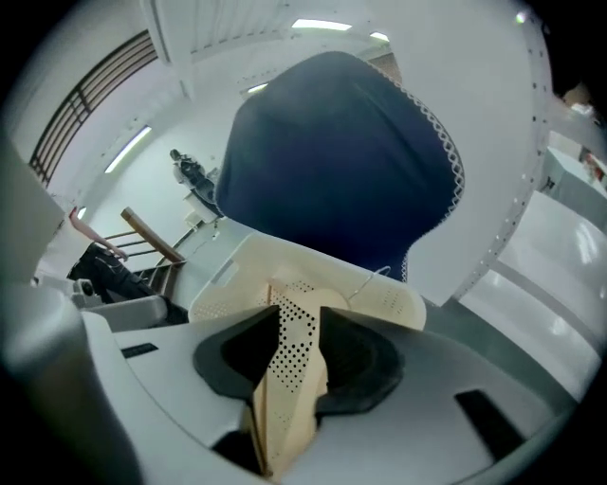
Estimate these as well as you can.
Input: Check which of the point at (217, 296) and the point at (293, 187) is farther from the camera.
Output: point at (217, 296)
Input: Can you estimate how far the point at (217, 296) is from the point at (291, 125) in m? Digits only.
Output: 0.378
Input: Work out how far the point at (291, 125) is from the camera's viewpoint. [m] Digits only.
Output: 0.176
